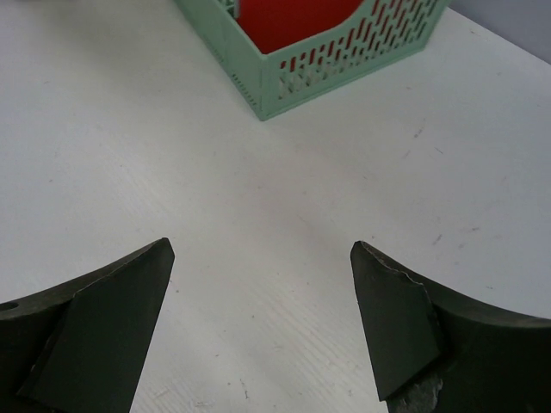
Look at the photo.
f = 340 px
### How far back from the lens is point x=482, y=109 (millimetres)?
Estimated at 414 millimetres.

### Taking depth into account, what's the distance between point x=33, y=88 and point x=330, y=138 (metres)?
It's about 0.360 metres.

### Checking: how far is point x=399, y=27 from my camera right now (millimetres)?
394 millimetres from the camera.

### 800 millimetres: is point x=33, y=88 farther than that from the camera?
No.

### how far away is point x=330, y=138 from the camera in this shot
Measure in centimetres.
Point x=330, y=138 sits about 38.5 centimetres away.

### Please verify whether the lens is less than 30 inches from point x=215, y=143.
Yes.

